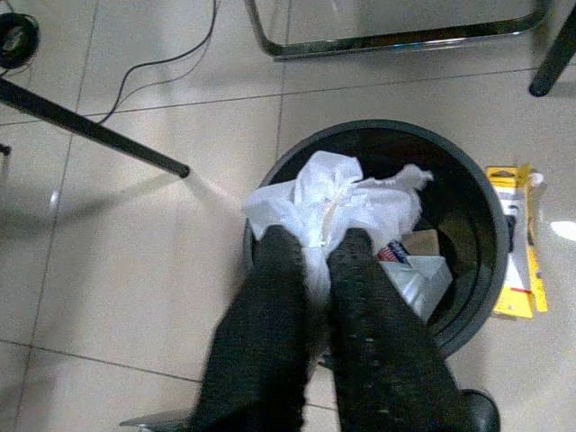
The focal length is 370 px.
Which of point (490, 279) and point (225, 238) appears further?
point (225, 238)

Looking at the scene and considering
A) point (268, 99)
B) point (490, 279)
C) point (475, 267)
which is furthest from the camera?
point (268, 99)

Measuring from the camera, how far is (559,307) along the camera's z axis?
525mm

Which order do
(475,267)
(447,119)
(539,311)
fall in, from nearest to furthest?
1. (475,267)
2. (539,311)
3. (447,119)

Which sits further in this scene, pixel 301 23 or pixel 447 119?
pixel 301 23

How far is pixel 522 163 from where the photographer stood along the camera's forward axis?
22.79 inches

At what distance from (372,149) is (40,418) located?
3.056 ft

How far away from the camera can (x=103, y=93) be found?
0.93 m

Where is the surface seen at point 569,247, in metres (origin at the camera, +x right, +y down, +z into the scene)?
(0.420, 0.052, 0.535)

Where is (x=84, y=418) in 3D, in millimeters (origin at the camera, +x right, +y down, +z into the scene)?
(-434, 443, 780)

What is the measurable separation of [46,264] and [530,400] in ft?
3.35

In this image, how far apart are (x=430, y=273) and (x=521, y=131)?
12.06 inches

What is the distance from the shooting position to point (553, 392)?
0.51 metres

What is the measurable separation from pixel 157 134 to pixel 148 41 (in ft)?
0.86

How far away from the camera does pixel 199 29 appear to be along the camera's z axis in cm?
86.4

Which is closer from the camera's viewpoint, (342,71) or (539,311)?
(539,311)

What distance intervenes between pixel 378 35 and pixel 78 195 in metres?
0.78

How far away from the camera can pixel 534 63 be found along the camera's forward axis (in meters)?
0.60

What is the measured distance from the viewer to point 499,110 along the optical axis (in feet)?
1.99

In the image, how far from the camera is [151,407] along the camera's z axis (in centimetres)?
72.5

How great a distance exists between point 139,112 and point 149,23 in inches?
9.65

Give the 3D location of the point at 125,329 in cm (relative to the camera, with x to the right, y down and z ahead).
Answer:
(-34.6, 25.2, 78.1)

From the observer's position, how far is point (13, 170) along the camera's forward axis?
0.99 meters
